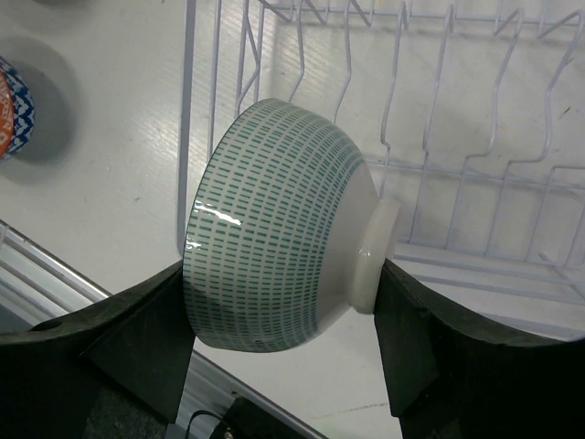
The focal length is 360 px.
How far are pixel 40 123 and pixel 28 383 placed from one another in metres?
0.387

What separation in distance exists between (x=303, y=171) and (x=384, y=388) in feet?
0.996

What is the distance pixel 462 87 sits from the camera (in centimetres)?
28.5

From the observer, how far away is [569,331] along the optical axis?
309 mm

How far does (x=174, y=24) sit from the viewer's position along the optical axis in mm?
313

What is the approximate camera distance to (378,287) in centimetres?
13.2

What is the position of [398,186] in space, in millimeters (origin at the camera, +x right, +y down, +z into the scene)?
(85, -27, 309)

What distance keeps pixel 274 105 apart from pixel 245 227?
54mm

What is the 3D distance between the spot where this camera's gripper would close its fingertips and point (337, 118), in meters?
0.191

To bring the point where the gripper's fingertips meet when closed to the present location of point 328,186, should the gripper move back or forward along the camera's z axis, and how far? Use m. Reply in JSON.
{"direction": "back", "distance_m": 0.025}

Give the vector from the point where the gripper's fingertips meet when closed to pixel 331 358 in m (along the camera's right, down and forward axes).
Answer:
(0.036, 0.120, 0.204)

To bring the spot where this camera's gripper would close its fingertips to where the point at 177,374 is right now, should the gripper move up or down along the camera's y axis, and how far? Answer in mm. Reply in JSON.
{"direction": "down", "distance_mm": 34}

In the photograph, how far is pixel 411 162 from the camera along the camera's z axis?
0.995 ft

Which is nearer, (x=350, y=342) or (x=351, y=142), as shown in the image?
(x=351, y=142)

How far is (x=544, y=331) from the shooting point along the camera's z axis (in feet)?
1.026

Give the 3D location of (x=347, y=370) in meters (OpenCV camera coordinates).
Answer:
(0.047, 0.151, 0.353)

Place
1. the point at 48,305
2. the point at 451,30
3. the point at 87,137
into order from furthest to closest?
the point at 48,305, the point at 87,137, the point at 451,30

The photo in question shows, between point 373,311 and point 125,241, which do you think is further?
point 125,241

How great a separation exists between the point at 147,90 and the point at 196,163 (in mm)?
80

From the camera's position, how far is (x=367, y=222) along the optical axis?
5.35 inches

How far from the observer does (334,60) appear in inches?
11.70

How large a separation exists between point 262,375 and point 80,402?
0.327m

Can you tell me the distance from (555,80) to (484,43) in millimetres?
60

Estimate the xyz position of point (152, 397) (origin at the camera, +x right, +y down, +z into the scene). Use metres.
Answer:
(-0.041, 0.050, 0.099)

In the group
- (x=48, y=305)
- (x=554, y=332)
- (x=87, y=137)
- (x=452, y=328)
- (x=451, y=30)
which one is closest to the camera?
(x=452, y=328)

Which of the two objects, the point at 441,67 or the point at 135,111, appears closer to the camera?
the point at 441,67

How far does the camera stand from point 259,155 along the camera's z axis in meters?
0.119
